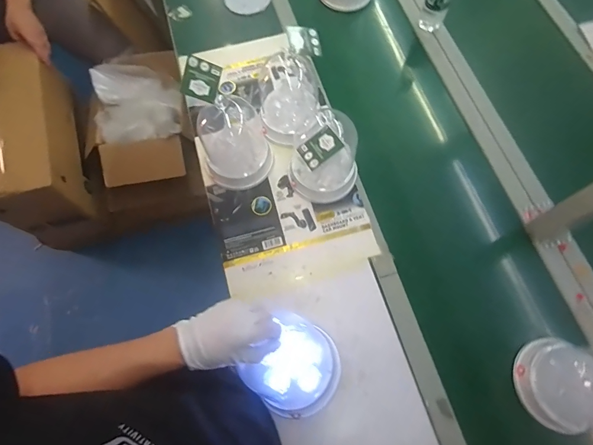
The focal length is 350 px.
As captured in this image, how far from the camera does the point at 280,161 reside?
81.1 centimetres

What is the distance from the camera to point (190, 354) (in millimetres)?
446

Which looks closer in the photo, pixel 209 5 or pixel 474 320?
pixel 474 320

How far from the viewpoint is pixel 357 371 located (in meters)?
0.680

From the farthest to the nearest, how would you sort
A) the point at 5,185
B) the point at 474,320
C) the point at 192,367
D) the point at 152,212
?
the point at 152,212, the point at 5,185, the point at 474,320, the point at 192,367

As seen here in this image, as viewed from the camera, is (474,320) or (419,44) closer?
(474,320)

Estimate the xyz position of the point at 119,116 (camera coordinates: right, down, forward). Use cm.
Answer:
(-61.1, -36.6, 121.6)

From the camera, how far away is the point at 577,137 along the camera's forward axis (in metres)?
0.906

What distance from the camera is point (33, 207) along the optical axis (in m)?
1.013

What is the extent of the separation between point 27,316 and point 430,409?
155.5cm

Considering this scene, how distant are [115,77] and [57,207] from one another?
482mm

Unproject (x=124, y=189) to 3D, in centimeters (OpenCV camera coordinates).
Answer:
(-65.8, -12.5, 135.5)

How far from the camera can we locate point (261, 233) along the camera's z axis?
2.509ft

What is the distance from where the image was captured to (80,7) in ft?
5.030

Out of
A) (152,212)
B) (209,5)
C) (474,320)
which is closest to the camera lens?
(474,320)

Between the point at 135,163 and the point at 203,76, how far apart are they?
0.617 m

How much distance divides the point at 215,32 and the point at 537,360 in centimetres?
120.6

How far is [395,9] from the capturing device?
0.991 meters

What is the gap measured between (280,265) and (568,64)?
94.5cm

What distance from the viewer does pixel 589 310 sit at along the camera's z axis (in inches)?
27.62

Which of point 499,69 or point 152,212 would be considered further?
point 152,212

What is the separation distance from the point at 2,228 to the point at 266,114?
1.418 m

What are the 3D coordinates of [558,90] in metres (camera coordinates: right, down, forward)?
(0.724, -0.365, 0.954)
